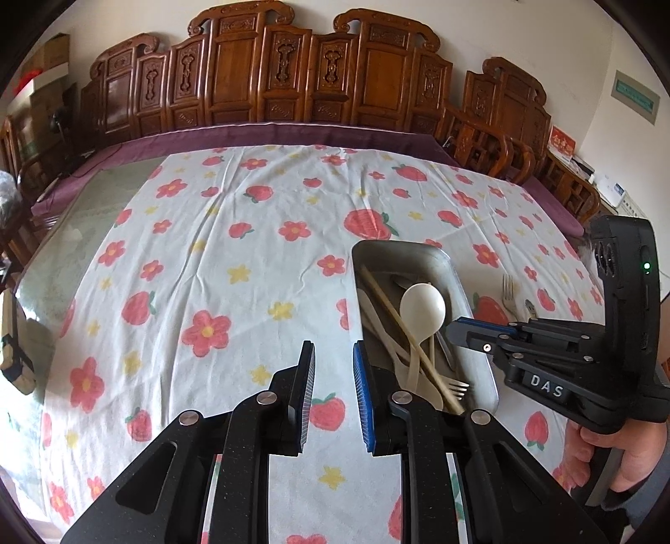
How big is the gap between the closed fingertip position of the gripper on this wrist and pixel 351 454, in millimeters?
132

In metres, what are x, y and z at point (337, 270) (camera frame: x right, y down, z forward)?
(0.003, -0.018, 0.323)

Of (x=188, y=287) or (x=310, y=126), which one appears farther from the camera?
(x=310, y=126)

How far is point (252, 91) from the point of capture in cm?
89.8

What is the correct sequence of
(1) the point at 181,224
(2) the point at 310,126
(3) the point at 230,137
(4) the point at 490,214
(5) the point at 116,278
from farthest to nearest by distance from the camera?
(2) the point at 310,126
(3) the point at 230,137
(4) the point at 490,214
(1) the point at 181,224
(5) the point at 116,278

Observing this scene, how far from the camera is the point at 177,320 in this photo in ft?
0.820

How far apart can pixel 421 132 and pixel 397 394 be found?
1358 millimetres

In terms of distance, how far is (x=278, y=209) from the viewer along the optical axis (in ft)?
1.268

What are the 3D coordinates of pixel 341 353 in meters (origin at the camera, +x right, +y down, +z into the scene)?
(0.007, 0.070, 0.255)

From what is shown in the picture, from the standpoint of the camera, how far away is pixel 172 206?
372 mm

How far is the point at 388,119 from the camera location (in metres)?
1.042

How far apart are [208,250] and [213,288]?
6.8 cm

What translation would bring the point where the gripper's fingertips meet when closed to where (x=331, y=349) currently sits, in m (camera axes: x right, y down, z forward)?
(-0.003, 0.031, 0.126)

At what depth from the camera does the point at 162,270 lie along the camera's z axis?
0.288 metres

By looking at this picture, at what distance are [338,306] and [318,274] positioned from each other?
0.051m

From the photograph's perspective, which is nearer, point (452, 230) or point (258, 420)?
point (258, 420)

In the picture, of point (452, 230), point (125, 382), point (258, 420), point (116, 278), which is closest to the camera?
point (258, 420)

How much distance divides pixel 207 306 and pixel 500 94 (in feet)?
5.419

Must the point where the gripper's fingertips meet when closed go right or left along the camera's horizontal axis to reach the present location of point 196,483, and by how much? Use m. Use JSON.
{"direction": "left", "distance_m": 0.038}

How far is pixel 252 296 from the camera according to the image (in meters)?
0.284

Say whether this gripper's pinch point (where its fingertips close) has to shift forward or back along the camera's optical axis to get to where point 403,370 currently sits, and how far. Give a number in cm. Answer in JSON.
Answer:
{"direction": "forward", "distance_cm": 10.7}

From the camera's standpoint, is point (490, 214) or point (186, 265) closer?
point (186, 265)

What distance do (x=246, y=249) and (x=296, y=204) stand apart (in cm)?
12.5

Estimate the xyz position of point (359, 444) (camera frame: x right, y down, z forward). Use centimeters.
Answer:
(2.2, 14.3, 20.0)

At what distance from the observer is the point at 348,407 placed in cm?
22.1

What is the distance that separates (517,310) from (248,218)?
43.5cm

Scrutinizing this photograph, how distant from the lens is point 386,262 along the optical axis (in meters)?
0.313
